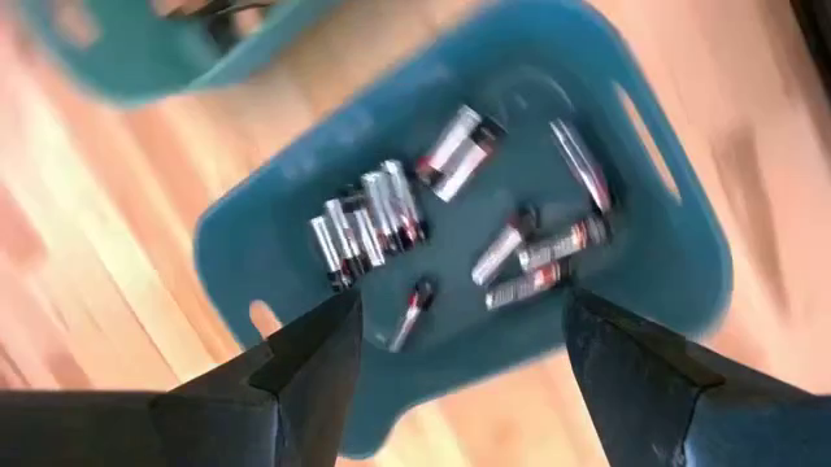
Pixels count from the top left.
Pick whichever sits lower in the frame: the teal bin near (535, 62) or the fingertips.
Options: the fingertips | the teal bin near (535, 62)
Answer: the fingertips
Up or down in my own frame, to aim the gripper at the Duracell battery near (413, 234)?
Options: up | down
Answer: down
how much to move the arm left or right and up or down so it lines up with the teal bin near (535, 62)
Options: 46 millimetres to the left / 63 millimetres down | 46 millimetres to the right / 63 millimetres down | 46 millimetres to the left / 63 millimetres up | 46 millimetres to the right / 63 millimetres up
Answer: 46 millimetres to the right / 63 millimetres up
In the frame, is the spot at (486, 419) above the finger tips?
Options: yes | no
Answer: no
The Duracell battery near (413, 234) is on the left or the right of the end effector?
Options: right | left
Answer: left
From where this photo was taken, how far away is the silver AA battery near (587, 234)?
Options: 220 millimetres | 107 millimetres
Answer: 220 millimetres
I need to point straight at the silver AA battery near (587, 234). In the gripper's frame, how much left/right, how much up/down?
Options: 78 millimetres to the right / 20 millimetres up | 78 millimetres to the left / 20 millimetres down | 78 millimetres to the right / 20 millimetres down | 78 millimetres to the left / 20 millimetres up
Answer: 78 millimetres to the right / 20 millimetres down
